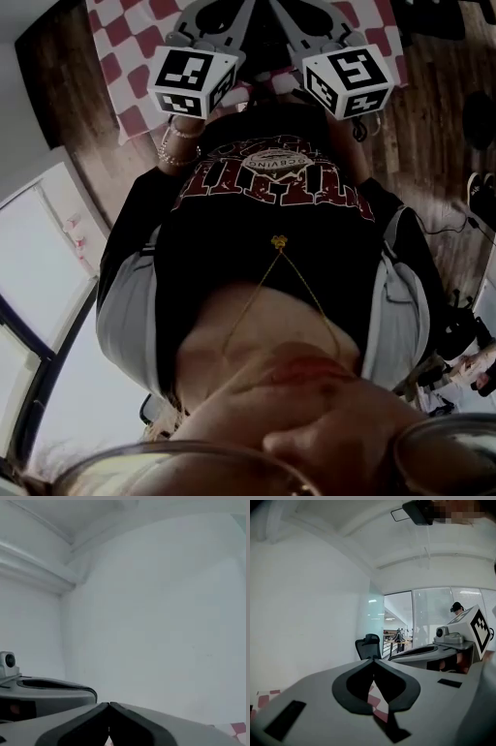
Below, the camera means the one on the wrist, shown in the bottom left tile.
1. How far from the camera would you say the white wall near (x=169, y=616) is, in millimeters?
The white wall near (x=169, y=616) is at a depth of 992mm.
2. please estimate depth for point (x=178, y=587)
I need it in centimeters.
Point (x=178, y=587) appears at a camera distance of 99.1cm.
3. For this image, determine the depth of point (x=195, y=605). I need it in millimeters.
The camera is separated from point (x=195, y=605) by 922mm.
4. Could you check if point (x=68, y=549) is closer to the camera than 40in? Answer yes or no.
No
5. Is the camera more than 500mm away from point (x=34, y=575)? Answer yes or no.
Yes
